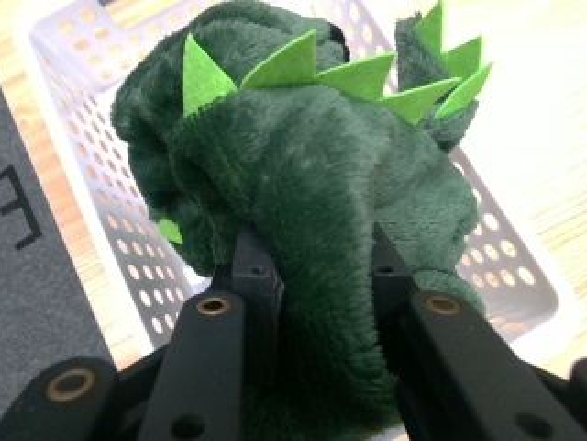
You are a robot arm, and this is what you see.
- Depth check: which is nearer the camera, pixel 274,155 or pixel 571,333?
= pixel 274,155
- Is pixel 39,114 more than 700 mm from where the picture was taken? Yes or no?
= no
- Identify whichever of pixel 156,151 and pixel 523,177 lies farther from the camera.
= pixel 523,177
